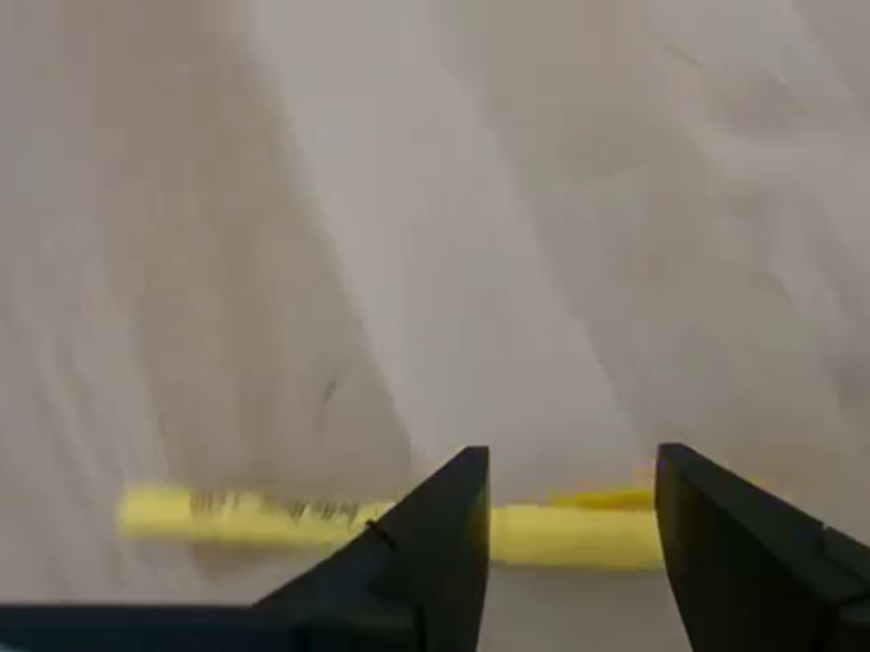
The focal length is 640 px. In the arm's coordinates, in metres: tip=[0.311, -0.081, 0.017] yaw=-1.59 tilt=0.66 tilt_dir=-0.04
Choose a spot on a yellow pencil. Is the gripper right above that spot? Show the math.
Yellow pencil: pixel (249, 519)
Spot straight below the gripper: (558, 486)
Offset right in the image ≈ -0.062 m
Offset up in the image ≈ -0.007 m
Image right, in the arm's axes = (cos(yaw), sin(yaw)) = (cos(-1.59), sin(-1.59)) = (-0.019, -1.000)
Image up, in the arm's axes = (-sin(yaw), cos(yaw)) = (1.000, -0.019)
Move = offset right × image right + offset up × image up = -0.062 × (-0.019, -1.000) + (-0.007) × (1.000, -0.019) = (-0.006, 0.062) m
Target = tip + move = (0.311, -0.081) + (-0.006, 0.062) = (0.305, -0.019) m
Length of the move = √((-0.006)² + 0.062²) = 0.062 m
Lined up (within 0.02 m)? 0.062 ≥ 0.02, so no
